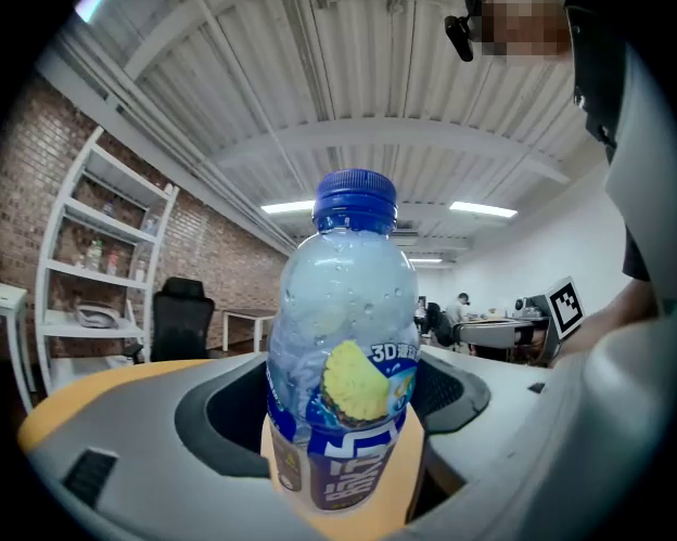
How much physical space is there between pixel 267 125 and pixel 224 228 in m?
2.020

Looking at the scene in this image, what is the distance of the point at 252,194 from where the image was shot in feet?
9.160

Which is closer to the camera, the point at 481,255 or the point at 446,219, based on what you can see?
the point at 446,219

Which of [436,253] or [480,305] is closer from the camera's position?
[480,305]

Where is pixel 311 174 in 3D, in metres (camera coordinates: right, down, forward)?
(-0.412, -1.490, 2.287)

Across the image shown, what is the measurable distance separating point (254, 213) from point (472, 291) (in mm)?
5713

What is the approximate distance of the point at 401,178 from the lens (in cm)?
221.9

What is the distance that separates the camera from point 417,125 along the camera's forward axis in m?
1.227

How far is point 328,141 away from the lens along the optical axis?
1446mm

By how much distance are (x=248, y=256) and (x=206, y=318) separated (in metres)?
2.406

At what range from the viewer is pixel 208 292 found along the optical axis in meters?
2.209

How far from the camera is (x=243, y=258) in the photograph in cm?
303.5

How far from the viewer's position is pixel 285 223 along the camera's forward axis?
403.6cm

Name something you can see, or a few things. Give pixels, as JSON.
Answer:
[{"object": "bottle", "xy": [343, 338]}]

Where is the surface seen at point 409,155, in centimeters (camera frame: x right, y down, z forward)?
(92.9, -150.2, 177.1)

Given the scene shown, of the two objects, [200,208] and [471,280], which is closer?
[200,208]

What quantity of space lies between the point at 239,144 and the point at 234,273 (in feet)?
7.145

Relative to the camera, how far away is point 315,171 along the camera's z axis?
2235 mm
